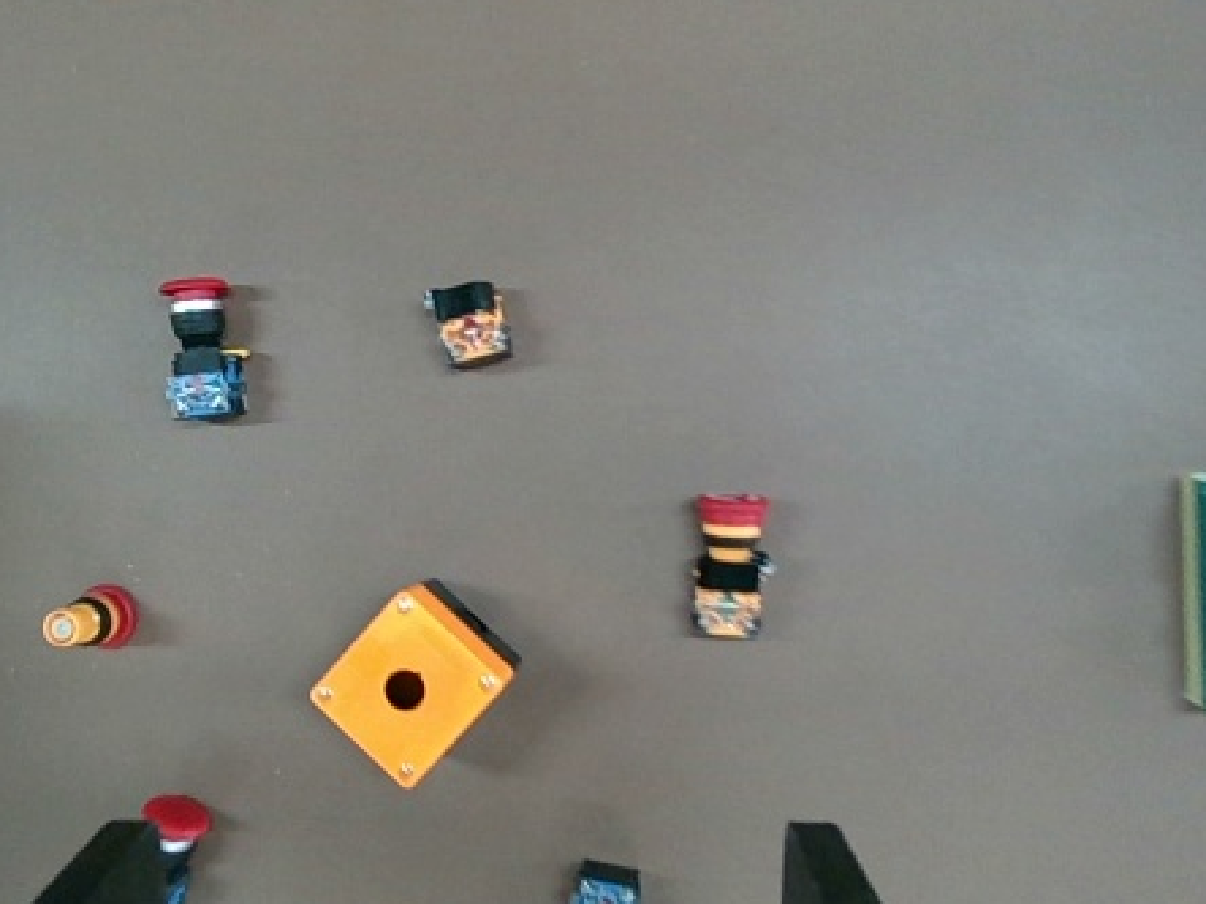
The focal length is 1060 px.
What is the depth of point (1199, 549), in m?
0.535
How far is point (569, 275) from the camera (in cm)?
58.8
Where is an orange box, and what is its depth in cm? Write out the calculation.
Location: (425, 671)
Opposite edges: (364, 631), (465, 726)
Span in pixels = √((465 - 364)² + (726 - 631)²) = 139 px
Physical span ≈ 7.1 cm
Depth = focal length × physical span / span in pixels = 1060 × 7.1 / 139 = 54.1 cm
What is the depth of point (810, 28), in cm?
56.6
